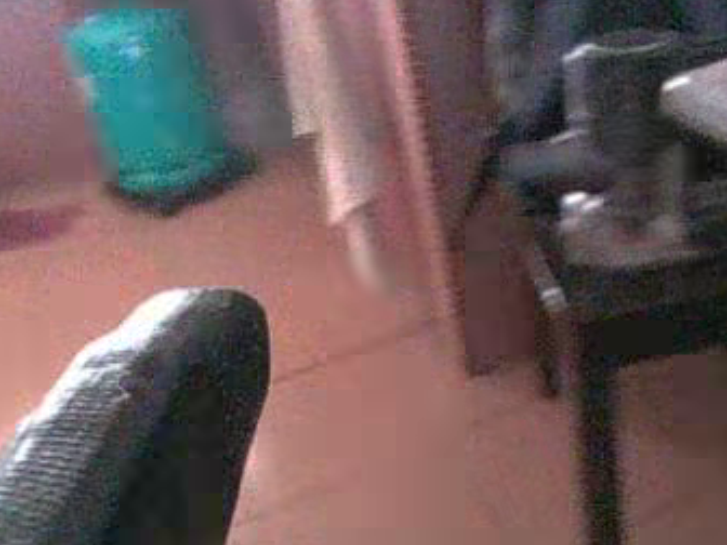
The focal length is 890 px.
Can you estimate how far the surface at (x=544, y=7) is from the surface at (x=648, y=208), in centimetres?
24.4 cm
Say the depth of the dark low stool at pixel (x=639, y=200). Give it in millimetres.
789 mm
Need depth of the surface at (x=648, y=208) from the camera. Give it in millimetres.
792 mm
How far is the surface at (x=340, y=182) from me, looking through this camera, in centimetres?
134.3 cm
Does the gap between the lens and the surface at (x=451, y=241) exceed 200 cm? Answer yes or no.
No
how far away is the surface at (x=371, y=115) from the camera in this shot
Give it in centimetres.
129.0 cm
